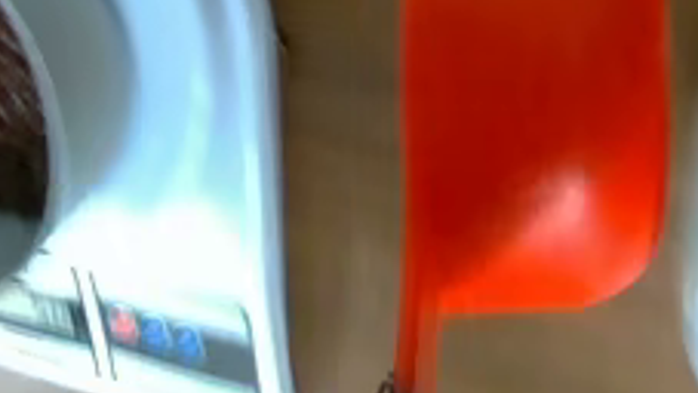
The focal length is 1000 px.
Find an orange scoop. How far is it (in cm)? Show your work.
Location: (536, 7)
Opposite edges: (404, 140), (666, 144)
Size in pixels = √((666 - 404)² + (144 - 140)²) = 262 px
Physical size ≈ 2.6 cm
Depth = focal length · physical size / size in pixels = 1000 · 2.6 / 262 = 9.9 cm
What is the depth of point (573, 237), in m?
0.096
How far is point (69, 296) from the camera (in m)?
0.369
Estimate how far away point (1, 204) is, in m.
0.320
